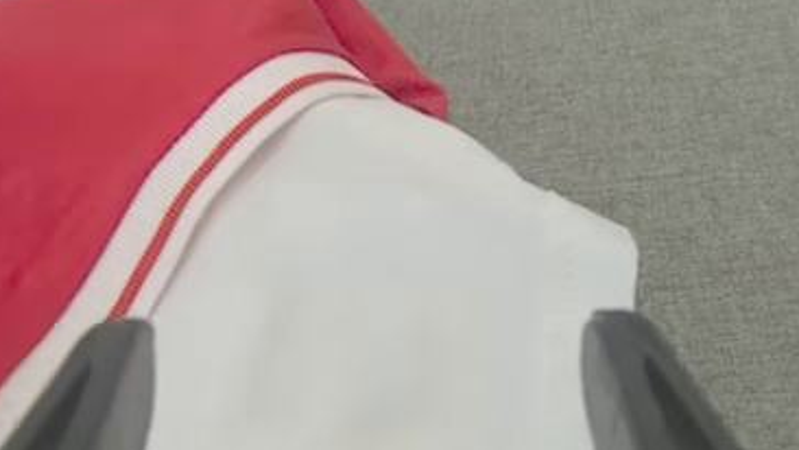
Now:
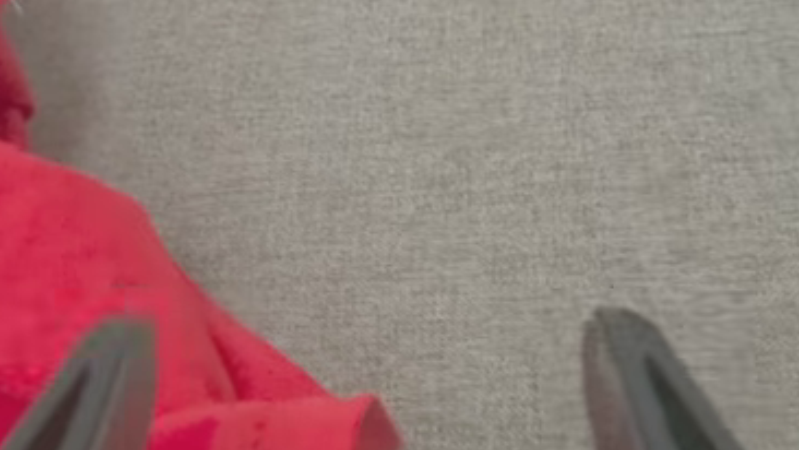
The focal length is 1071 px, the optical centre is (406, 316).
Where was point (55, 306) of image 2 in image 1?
hidden
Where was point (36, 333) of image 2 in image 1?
out of view
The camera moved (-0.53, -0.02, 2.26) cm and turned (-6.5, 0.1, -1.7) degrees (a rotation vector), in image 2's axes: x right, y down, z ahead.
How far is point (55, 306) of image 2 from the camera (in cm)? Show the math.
Same point in image 1: hidden, so can't triangulate
Depth: about 17.5 cm
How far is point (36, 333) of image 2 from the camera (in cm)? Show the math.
Same point in image 1: out of view, so can't triangulate
Depth: about 17.4 cm
